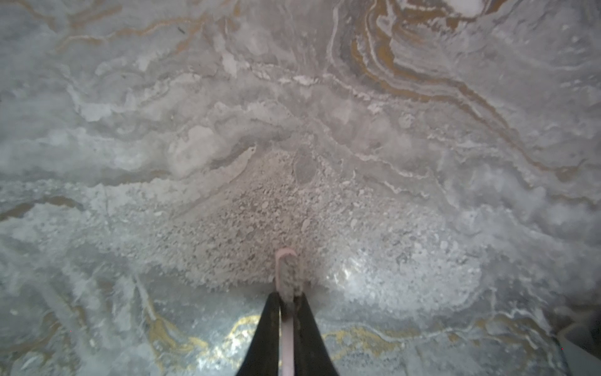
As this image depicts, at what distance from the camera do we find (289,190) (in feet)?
0.315

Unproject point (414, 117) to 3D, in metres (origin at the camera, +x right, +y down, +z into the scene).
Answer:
(0.057, -0.029, 0.095)

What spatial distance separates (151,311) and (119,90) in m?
0.095

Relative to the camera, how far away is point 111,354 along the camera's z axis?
101 millimetres

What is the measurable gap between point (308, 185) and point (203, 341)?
8.7cm

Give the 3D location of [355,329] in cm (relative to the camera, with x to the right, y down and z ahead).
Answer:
(3.4, 6.7, 10.5)

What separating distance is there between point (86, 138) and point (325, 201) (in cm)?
10.7

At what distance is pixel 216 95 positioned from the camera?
91 mm

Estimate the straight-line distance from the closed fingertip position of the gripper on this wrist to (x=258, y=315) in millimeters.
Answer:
19

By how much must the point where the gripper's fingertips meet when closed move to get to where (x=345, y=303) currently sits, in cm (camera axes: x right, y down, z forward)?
(2.7, 0.4, 0.8)

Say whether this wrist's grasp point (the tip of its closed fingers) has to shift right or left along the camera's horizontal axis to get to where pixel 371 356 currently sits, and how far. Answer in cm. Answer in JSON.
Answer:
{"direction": "right", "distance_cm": 4.2}

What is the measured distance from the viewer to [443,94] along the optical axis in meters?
0.095

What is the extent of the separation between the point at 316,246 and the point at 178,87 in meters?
0.090

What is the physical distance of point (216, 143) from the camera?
9.3cm

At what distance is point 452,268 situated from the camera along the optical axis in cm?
10.3

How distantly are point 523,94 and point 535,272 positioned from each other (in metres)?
0.081

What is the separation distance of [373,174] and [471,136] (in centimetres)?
4.9

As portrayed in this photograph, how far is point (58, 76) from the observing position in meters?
0.087

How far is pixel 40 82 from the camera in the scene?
87mm

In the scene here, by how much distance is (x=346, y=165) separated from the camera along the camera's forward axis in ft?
0.315

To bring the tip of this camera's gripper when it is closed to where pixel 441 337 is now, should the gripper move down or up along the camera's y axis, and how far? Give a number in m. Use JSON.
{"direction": "down", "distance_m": 0.022}

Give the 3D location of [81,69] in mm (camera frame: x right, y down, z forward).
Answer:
(-86, -45, 87)
